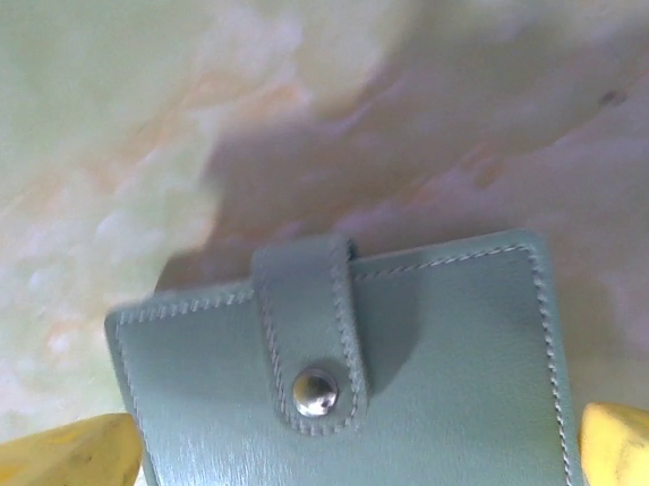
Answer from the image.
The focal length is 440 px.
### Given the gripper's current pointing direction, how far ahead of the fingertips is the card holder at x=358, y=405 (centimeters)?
The card holder at x=358, y=405 is 0.6 cm ahead.

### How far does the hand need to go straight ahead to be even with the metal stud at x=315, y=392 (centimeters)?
0.6 cm ahead.

